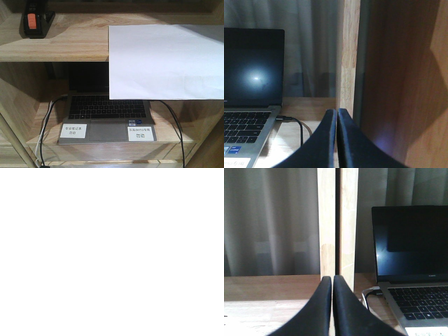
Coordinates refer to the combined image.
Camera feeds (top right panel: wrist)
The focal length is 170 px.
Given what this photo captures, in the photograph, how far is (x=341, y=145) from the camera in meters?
0.08

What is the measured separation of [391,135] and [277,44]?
406 mm

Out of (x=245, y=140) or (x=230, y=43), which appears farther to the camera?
(x=230, y=43)

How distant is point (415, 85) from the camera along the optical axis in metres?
0.34

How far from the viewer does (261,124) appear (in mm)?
412

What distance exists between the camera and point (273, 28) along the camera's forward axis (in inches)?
21.86

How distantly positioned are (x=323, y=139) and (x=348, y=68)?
6.70 inches

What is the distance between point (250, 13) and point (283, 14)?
9.9 cm

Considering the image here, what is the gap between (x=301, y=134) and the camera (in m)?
0.40

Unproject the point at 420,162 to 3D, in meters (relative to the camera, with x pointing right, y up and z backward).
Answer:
(0.162, -0.161, -0.338)

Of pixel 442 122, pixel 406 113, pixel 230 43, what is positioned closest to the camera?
pixel 442 122

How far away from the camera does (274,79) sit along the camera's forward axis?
50.8cm

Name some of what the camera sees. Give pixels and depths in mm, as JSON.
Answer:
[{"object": "brown side panel", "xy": [402, 77], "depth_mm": 390}]

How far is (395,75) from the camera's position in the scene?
423mm

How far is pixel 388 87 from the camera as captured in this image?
0.47 m

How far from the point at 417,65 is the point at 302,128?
0.29 metres

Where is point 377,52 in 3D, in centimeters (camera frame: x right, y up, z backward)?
(13.1, 8.3, -55.5)

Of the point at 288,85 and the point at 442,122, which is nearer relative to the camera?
the point at 442,122
